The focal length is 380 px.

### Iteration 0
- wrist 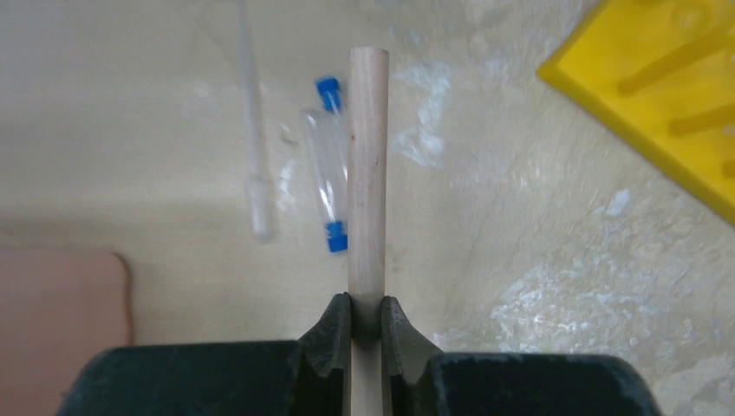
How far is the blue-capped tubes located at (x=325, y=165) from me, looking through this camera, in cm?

The camera depth at the blue-capped tubes located at (x=325, y=165) is 22.4 centimeters.


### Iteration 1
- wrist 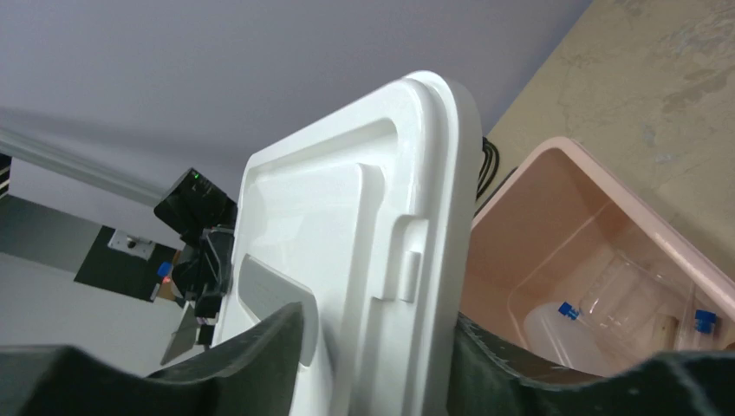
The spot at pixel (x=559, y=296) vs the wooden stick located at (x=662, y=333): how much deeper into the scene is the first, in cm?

The depth of the spot at pixel (x=559, y=296) minus the depth of the wooden stick located at (x=662, y=333) comes out to 11.2 centimeters.


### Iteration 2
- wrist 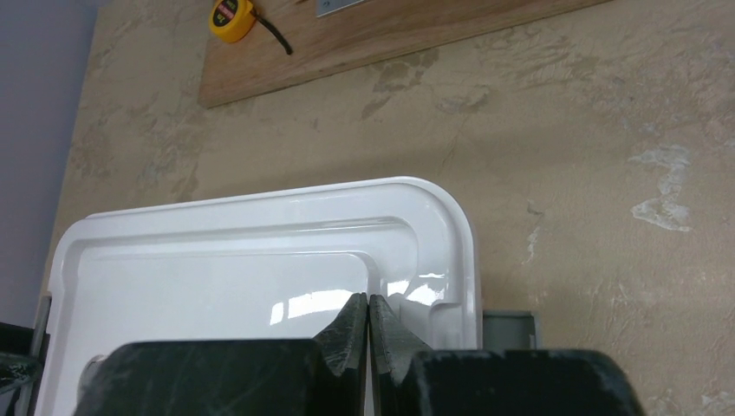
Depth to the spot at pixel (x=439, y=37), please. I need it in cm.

The spot at pixel (x=439, y=37) lies at roughly 33.3 centimeters from the camera.

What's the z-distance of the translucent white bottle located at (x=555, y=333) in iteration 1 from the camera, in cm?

The translucent white bottle located at (x=555, y=333) in iteration 1 lies at roughly 37.7 centimeters from the camera.

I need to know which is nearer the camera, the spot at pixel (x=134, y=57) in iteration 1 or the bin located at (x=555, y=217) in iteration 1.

Between the bin located at (x=555, y=217) in iteration 1 and the spot at pixel (x=134, y=57) in iteration 1, the nearer to the camera turns out to be the bin located at (x=555, y=217) in iteration 1.

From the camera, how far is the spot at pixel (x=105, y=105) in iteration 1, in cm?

The distance between the lens and the spot at pixel (x=105, y=105) in iteration 1 is 67.3 centimeters.

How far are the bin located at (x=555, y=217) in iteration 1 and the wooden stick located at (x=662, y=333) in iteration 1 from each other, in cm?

Taking depth into account, the bin located at (x=555, y=217) in iteration 1 and the wooden stick located at (x=662, y=333) in iteration 1 are 13.9 centimeters apart.

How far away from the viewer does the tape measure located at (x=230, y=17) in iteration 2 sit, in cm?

The z-distance from the camera to the tape measure located at (x=230, y=17) in iteration 2 is 43.3 centimeters.

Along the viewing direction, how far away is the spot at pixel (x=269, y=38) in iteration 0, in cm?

The z-distance from the camera to the spot at pixel (x=269, y=38) in iteration 0 is 22.4 centimeters.

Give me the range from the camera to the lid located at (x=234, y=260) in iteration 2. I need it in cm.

The depth of the lid located at (x=234, y=260) in iteration 2 is 19.2 centimeters.

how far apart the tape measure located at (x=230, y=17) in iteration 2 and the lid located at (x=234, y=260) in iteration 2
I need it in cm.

A straight line from the tape measure located at (x=230, y=17) in iteration 2 to the lid located at (x=234, y=260) in iteration 2 would be 36.0 centimeters long.

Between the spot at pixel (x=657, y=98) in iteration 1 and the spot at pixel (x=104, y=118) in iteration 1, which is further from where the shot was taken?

Of the spot at pixel (x=104, y=118) in iteration 1 and the spot at pixel (x=657, y=98) in iteration 1, the more distant from the viewpoint is the spot at pixel (x=104, y=118) in iteration 1.

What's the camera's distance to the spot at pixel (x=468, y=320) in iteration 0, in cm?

The camera sees the spot at pixel (x=468, y=320) in iteration 0 at a depth of 21.7 centimeters.

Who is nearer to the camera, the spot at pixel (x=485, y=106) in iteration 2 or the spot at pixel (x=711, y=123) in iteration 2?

Weighing the spot at pixel (x=485, y=106) in iteration 2 against the spot at pixel (x=711, y=123) in iteration 2 for camera distance, the nearer is the spot at pixel (x=711, y=123) in iteration 2.

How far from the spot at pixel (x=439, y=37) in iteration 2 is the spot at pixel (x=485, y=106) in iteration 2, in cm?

The straight-line distance between the spot at pixel (x=485, y=106) in iteration 2 and the spot at pixel (x=439, y=37) in iteration 2 is 7.9 centimeters.

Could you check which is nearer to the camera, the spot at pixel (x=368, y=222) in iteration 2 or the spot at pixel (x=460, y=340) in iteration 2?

Looking at the spot at pixel (x=368, y=222) in iteration 2 and the spot at pixel (x=460, y=340) in iteration 2, what sits nearer the lens is the spot at pixel (x=460, y=340) in iteration 2.

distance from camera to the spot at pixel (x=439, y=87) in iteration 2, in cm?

As far as I can tell, the spot at pixel (x=439, y=87) in iteration 2 is 33.3 centimeters from the camera.

